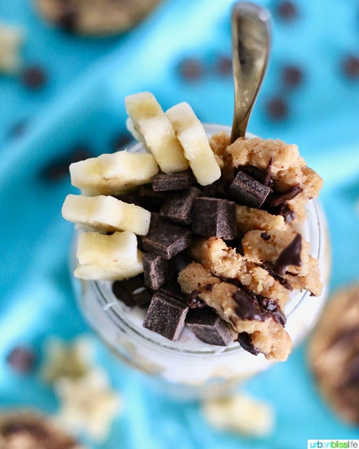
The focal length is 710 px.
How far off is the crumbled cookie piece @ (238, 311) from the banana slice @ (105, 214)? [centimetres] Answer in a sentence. The banana slice @ (105, 214) and the crumbled cookie piece @ (238, 311) sit about 4.5 centimeters from each other.
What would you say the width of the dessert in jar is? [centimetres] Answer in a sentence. For the dessert in jar, the width is 8.7 centimeters.
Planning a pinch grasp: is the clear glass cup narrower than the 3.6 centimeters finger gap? nope
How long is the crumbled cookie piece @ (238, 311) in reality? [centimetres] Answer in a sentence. At its longest, the crumbled cookie piece @ (238, 311) measures roughly 3.6 centimeters.
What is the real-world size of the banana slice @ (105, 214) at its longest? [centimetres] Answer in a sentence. In real life, the banana slice @ (105, 214) is about 2.5 centimeters long.
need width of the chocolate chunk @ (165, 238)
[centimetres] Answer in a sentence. The span of the chocolate chunk @ (165, 238) from edge to edge is 1.0 centimeters.
